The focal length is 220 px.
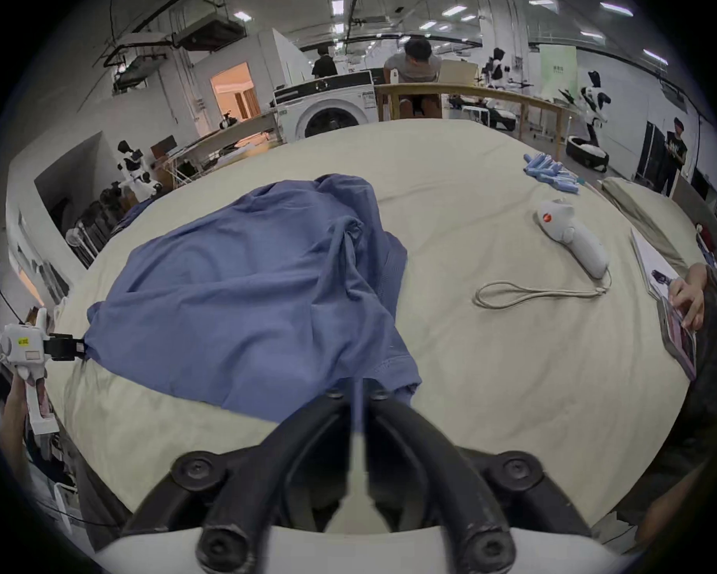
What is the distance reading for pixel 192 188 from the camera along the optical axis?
27.10 inches

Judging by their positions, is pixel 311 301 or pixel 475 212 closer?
pixel 311 301

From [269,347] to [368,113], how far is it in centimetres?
141.7

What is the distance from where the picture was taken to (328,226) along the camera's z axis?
0.768 feet

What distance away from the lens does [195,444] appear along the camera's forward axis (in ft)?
0.406

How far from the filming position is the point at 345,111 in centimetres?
104.9

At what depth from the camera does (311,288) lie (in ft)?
0.567

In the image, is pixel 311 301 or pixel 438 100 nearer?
pixel 311 301

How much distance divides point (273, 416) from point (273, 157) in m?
0.790

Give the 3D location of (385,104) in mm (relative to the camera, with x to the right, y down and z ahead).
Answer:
(170, -1106, 1044)

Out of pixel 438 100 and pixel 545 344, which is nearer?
pixel 545 344

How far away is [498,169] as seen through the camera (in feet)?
1.125

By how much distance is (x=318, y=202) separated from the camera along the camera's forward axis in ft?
0.873

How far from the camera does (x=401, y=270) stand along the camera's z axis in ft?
0.646

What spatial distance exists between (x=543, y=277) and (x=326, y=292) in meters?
0.213

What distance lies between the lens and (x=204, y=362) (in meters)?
0.143

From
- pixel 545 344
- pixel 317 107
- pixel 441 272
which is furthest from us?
pixel 317 107

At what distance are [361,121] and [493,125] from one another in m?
3.242

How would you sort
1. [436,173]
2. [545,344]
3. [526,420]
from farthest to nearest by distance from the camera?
[436,173], [545,344], [526,420]

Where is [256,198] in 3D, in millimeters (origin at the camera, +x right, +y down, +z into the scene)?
(-158, -136, 302)

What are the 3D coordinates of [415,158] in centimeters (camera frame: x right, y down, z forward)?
(12.1, -27.2, 40.8)

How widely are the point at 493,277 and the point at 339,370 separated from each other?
16.3 centimetres

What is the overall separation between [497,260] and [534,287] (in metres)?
0.048
